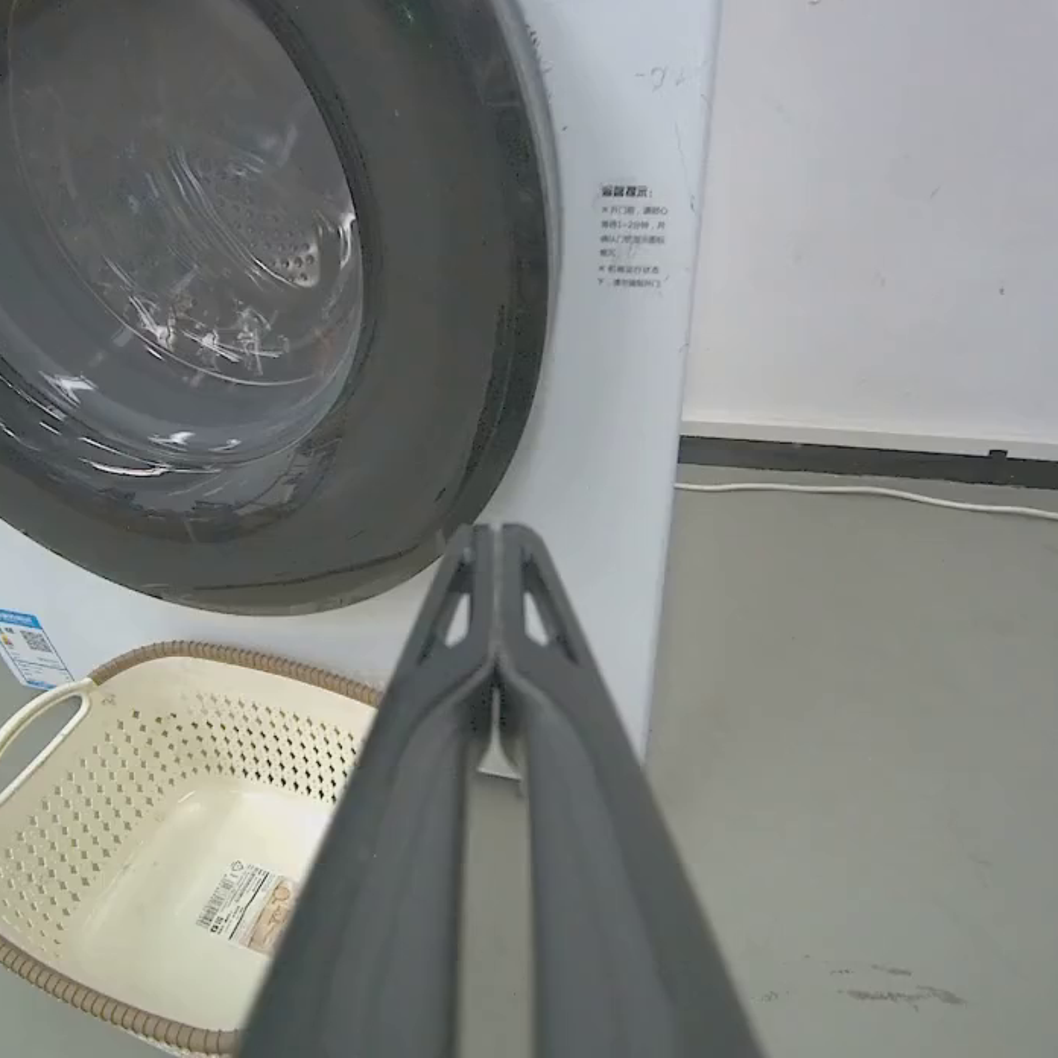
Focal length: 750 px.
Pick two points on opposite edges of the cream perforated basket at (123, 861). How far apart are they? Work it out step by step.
True size ~ 25.0 cm
Edges: (66, 1001), (213, 647)
Size in the image = sqrt((213 - 66)**2 + (1001 - 647)**2) = 383 px
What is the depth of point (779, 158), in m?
0.771
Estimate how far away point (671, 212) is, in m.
0.326
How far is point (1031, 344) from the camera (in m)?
0.804
